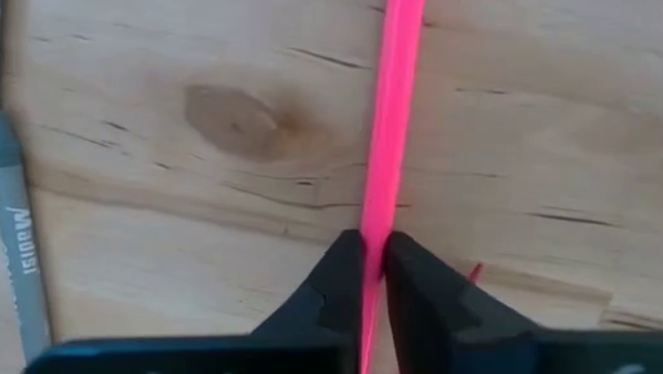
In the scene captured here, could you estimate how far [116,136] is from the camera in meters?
0.101

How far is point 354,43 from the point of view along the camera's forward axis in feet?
0.281

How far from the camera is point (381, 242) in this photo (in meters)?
0.098

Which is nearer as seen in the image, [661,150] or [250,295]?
[661,150]

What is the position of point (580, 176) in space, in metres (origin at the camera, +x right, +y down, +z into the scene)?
(0.053, -0.002, 0.088)

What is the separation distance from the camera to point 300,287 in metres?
0.074

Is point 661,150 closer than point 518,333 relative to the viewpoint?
No

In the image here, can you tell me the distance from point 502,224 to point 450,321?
0.041 metres

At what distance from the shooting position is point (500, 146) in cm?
8.8

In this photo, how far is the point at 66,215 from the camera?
11.1 cm

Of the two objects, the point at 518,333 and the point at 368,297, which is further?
the point at 368,297

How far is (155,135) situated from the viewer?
9.9 centimetres

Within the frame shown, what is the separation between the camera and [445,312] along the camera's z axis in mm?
64

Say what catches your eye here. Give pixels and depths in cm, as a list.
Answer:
- long pink pencil [394,97]: 8.6 cm

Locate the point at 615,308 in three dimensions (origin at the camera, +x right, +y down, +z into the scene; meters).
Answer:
(0.067, 0.029, 0.097)

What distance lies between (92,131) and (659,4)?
124 mm

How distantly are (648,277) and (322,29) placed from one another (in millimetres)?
91

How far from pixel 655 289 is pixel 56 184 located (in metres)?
0.148
